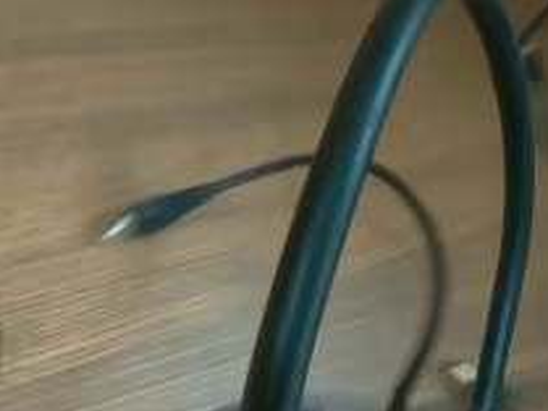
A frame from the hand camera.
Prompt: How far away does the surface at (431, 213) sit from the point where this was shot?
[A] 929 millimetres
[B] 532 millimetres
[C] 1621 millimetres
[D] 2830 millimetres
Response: B

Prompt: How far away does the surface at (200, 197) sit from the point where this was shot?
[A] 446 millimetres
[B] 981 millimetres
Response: A

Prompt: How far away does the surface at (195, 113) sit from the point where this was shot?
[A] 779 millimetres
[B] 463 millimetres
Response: B

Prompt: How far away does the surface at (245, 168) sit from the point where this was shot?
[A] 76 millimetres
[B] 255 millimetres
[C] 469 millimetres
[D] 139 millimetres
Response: C

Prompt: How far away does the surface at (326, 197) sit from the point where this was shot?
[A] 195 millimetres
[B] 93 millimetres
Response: B

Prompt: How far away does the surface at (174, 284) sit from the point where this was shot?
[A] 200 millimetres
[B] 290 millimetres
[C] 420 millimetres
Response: C

